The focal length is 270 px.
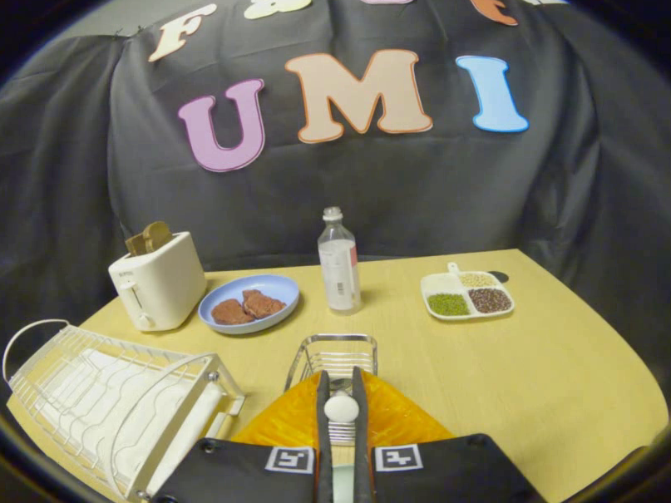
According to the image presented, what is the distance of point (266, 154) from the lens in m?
0.68

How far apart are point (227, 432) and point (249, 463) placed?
273mm

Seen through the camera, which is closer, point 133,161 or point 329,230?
point 329,230

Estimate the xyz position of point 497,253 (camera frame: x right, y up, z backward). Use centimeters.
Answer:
(38.8, -0.1, -57.2)

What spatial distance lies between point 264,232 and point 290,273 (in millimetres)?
208

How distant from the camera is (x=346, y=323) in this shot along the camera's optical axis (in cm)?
43.4

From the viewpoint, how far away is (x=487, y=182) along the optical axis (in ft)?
2.05

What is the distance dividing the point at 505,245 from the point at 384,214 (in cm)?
36.7

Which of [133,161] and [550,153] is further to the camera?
[133,161]

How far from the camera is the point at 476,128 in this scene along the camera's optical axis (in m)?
0.58

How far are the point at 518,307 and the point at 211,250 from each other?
2.738 ft

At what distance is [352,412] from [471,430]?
8.93 inches

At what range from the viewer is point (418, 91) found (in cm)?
57.3

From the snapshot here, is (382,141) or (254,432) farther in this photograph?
(382,141)

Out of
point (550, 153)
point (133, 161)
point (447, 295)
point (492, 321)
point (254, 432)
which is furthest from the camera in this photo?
point (133, 161)

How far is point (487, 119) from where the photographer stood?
56.5 cm

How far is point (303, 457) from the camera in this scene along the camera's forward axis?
59 millimetres

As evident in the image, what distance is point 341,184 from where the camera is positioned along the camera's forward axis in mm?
689

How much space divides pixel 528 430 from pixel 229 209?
33.83 inches

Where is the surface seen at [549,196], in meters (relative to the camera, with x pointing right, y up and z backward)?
(0.616, 0.197, -0.597)

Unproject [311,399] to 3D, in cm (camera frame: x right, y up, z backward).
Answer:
(-1.1, -7.6, -10.5)

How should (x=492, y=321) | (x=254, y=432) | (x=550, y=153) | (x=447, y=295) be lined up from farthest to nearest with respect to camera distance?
1. (x=550, y=153)
2. (x=447, y=295)
3. (x=492, y=321)
4. (x=254, y=432)

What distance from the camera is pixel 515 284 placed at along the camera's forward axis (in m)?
0.44
